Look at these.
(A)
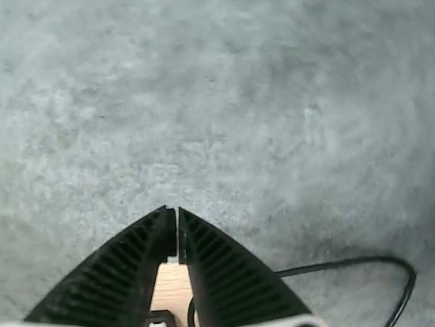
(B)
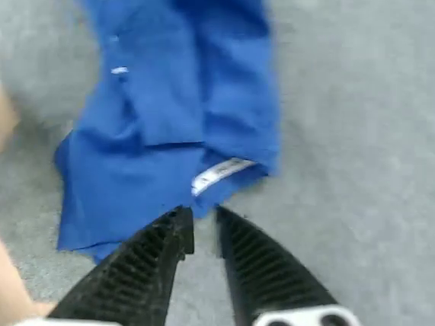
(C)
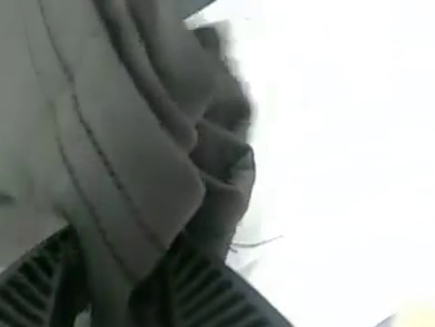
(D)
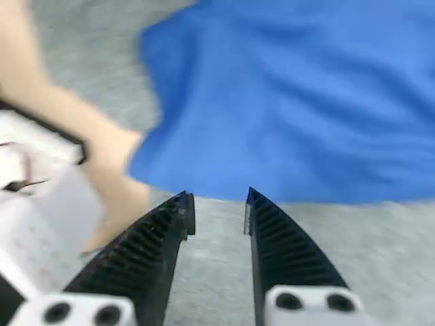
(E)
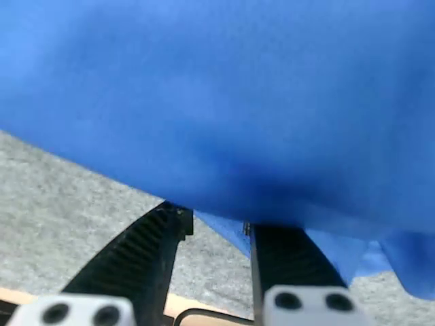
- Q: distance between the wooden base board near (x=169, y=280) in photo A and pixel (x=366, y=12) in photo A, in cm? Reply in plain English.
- About 18.1 cm apart.
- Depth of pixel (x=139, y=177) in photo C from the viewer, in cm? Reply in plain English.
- Its depth is about 12.5 cm.
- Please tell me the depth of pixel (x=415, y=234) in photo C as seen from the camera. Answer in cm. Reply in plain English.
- Approximately 24.1 cm.
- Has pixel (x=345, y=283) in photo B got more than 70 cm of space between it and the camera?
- No
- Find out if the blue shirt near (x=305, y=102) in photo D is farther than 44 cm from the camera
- No
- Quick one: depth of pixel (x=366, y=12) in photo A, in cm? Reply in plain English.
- That's 16.5 cm.
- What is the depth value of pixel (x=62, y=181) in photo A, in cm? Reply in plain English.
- That's 20.0 cm.
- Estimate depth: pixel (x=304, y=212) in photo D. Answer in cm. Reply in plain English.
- It's 23.1 cm away.
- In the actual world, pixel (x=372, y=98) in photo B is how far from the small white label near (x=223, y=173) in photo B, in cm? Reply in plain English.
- They're about 14.6 cm apart.
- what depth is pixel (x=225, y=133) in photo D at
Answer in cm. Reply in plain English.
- Pixel (x=225, y=133) in photo D sits about 20.3 cm away.
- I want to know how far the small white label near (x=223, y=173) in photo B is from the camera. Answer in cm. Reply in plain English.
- 28.8 cm.
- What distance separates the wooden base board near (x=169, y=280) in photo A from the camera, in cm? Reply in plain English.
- Roughly 22.5 cm.
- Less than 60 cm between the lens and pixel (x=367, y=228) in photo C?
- Yes
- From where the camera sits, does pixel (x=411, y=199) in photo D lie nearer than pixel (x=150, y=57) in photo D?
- No
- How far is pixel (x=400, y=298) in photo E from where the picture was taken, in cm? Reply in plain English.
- 17.7 cm.
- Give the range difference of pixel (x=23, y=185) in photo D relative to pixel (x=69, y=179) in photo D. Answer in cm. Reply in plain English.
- 2.9 cm.
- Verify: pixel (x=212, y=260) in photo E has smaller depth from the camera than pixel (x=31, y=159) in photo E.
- No
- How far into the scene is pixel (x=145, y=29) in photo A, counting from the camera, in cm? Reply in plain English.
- Pixel (x=145, y=29) in photo A sits about 16.8 cm away.
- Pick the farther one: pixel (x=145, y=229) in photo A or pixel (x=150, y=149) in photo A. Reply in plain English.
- It's pixel (x=150, y=149) in photo A.
